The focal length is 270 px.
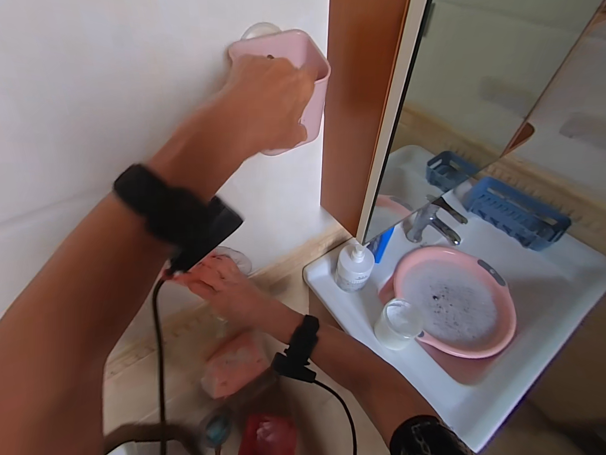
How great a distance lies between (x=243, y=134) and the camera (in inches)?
8.02

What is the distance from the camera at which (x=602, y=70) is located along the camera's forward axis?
0.768 m

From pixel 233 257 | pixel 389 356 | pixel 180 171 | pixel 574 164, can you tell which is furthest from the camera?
pixel 574 164

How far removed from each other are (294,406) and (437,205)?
39.84 inches

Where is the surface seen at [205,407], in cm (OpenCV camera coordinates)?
(-40.3, 74.2, 110.8)

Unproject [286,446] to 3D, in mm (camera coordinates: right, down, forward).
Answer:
(-65, 850, 1042)

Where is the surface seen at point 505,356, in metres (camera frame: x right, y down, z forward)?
(0.482, 0.308, 0.640)

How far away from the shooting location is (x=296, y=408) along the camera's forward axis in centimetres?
115.3

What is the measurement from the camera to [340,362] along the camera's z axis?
1.316ft

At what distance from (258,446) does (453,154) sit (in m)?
1.404

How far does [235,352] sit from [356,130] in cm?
59.8

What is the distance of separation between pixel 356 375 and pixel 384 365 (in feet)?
0.155

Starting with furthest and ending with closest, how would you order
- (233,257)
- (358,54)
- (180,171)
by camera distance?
(233,257)
(358,54)
(180,171)

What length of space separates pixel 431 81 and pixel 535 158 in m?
0.484

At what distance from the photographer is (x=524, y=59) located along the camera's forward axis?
0.753 meters

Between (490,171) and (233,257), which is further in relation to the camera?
(490,171)

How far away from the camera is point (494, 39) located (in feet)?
2.725

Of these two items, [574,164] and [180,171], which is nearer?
[180,171]

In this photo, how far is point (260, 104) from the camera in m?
0.206

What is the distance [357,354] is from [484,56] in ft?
3.350

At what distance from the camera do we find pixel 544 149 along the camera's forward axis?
0.826 meters

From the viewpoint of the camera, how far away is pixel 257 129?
0.681 ft

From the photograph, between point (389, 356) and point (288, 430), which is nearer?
point (389, 356)
